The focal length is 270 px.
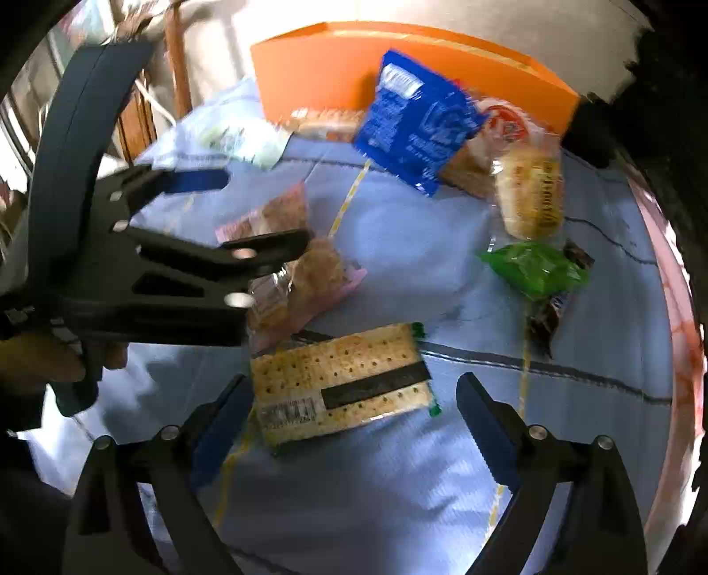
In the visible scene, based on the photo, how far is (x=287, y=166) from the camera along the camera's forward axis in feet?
0.768

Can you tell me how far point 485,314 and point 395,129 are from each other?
15.0 cm

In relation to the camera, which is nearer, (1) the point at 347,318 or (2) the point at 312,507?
(2) the point at 312,507

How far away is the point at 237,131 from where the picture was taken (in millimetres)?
220

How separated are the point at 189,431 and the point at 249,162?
0.849 feet

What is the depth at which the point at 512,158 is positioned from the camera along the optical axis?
0.508ft

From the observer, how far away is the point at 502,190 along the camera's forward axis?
0.170m

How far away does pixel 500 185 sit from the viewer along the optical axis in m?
0.170

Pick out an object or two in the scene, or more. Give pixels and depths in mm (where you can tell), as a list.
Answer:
- flat cracker pack (340, 380): 139 mm
- dark chocolate wrapper (553, 309): 146 mm
- wooden chair (176, 57)
- green packet (535, 265): 149 mm
- bun packet (531, 194): 153 mm

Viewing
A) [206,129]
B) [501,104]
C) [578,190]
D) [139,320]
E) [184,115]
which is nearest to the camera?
[139,320]

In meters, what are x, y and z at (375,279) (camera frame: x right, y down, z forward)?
(0.013, -0.014, 0.178)

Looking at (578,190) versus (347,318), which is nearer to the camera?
(347,318)

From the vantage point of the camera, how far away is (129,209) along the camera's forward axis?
109 millimetres

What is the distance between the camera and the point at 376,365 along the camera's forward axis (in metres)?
0.142

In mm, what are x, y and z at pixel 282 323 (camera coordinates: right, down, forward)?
(-44, 14, 159)

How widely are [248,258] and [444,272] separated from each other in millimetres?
128

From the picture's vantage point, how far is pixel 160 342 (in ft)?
0.235

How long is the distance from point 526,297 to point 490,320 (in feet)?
0.126
